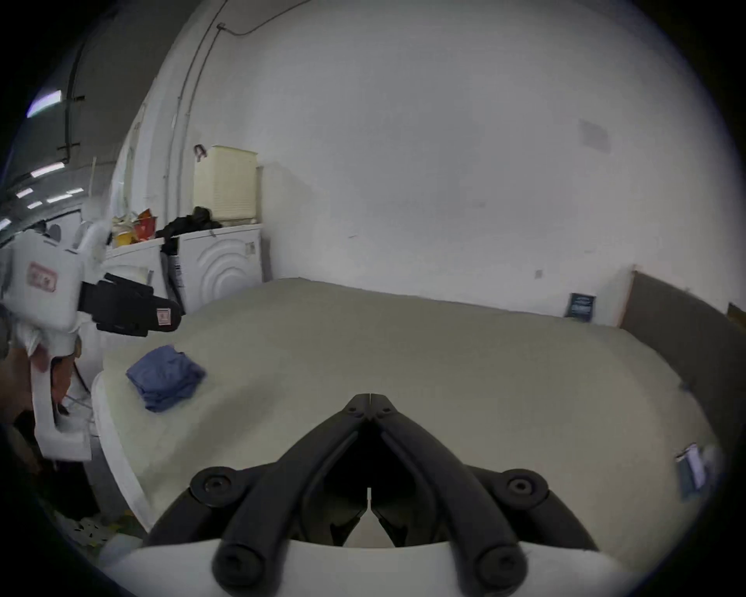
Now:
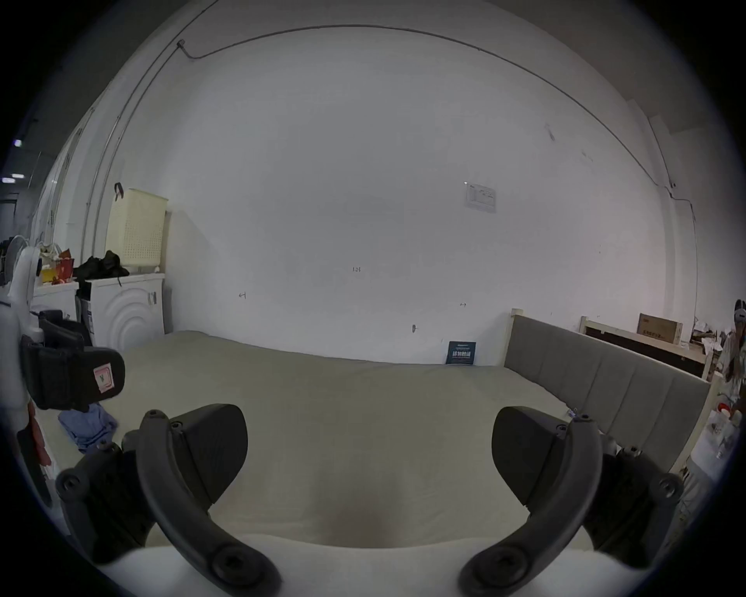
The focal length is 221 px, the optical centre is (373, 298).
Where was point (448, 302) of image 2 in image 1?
[572, 248]
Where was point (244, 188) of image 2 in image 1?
[342, 130]
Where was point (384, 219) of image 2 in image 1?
[502, 152]
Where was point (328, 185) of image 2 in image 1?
[436, 119]
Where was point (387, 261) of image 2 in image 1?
[509, 198]
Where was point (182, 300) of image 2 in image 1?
[284, 249]
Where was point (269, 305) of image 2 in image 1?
[382, 245]
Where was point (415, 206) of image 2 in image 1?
[532, 140]
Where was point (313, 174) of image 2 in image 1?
[417, 109]
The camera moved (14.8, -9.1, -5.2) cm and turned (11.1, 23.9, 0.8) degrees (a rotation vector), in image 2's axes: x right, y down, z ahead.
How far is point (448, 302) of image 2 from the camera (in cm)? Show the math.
In image 1: (572, 248)
Lens distortion: too large to triangulate
Depth by eye ≈ 117.6 cm
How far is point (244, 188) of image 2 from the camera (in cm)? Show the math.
In image 1: (342, 130)
Lens distortion: too large to triangulate
Depth by eye ≈ 105.5 cm
